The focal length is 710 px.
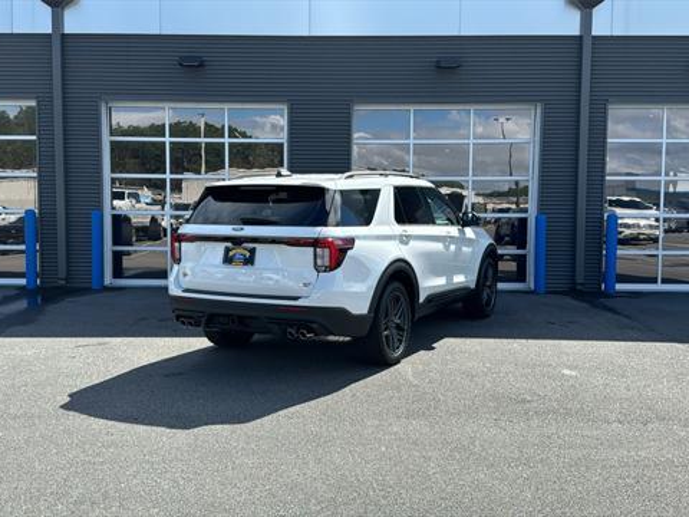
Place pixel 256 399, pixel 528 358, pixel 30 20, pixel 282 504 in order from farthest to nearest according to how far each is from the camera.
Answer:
pixel 30 20
pixel 528 358
pixel 256 399
pixel 282 504

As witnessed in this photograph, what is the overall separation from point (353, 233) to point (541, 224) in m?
6.38

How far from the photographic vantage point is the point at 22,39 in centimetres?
1189

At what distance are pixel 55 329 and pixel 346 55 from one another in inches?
258

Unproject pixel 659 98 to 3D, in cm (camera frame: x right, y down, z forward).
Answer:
(530, -270, 1216)

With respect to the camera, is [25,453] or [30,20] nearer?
[25,453]

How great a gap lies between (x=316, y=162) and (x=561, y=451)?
26.8ft

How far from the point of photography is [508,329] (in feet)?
28.8

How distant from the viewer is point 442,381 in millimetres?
6340

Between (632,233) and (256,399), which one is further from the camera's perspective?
(632,233)

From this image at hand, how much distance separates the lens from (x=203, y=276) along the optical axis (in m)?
6.35

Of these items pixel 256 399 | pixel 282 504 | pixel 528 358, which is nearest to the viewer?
pixel 282 504

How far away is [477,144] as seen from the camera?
12.3 meters

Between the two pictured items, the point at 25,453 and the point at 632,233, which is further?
the point at 632,233

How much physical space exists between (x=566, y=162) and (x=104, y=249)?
7.97 metres

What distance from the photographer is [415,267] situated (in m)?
7.15

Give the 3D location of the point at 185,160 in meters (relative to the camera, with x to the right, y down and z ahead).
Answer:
(-2.75, -1.70, 12.24)

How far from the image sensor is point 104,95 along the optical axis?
39.3ft

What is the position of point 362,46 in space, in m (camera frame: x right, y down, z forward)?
(0.30, -3.57, 11.99)

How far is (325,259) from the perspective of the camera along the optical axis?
599 centimetres

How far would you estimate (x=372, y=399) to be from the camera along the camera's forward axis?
573 centimetres

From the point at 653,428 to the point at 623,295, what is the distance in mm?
7029

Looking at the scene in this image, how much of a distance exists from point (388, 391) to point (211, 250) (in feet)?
6.52
